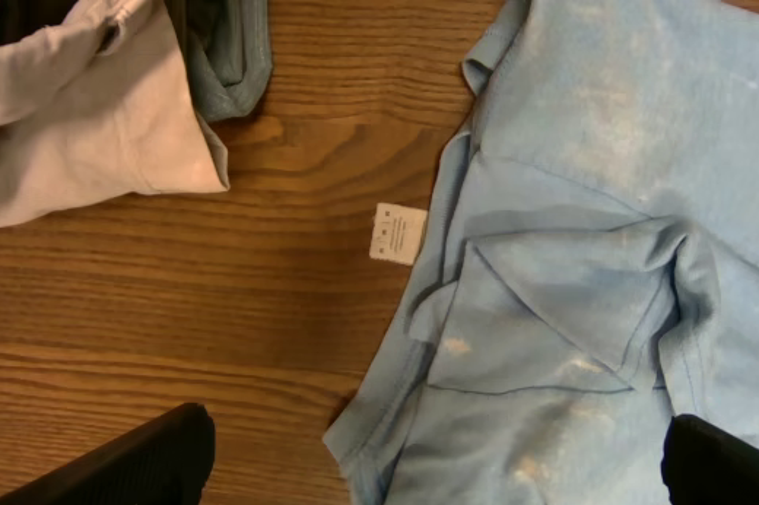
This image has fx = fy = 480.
Tell me the along-axis distance from the gripper's tips to the light blue T-shirt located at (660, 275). approximately 10.9 cm
What's the lateral misalignment of the small white tag located at (393, 247) relative to the jaws? left: 2.3 cm
How far across, left or right, is the light blue T-shirt from the jaws? right: 9.4 cm
find the forward offset of the small white tag located at (393, 247) from the fingertips along the approach axis approximately 13.6 cm
